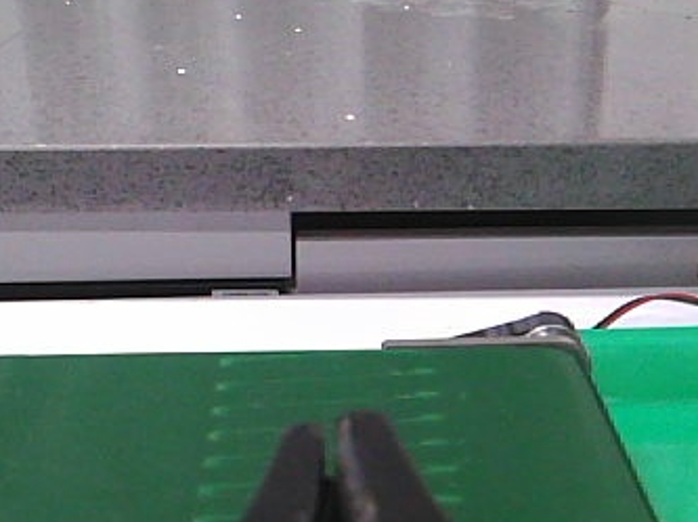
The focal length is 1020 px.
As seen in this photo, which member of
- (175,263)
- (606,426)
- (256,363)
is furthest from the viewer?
(175,263)

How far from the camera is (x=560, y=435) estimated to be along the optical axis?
0.322m

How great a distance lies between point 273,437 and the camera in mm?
324

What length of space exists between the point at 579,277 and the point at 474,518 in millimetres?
273

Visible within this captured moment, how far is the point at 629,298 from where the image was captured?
1.740ft

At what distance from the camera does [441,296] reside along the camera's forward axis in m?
0.536

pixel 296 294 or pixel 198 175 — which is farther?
pixel 296 294

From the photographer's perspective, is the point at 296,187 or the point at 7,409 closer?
the point at 7,409

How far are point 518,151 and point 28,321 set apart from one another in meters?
0.259

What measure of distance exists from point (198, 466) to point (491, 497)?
0.286ft

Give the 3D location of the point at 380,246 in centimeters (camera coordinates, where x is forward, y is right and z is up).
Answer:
(53.1, 1.6, 0.8)

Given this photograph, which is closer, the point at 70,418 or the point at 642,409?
the point at 70,418

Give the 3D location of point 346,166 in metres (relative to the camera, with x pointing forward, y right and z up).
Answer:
(0.499, -0.001, 0.046)

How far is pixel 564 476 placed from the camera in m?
0.304

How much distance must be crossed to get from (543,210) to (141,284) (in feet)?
0.705

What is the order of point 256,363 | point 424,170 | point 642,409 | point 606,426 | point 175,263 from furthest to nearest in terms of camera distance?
point 175,263, point 424,170, point 642,409, point 256,363, point 606,426

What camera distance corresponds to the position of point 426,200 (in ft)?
1.654

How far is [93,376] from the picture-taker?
1.170 ft

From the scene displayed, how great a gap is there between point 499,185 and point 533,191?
0.017 meters

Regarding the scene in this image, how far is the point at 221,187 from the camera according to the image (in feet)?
1.655

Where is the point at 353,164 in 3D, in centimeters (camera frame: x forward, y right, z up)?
(49.8, 0.2, 4.7)

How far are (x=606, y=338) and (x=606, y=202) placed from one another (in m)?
0.092

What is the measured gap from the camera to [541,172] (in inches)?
19.64
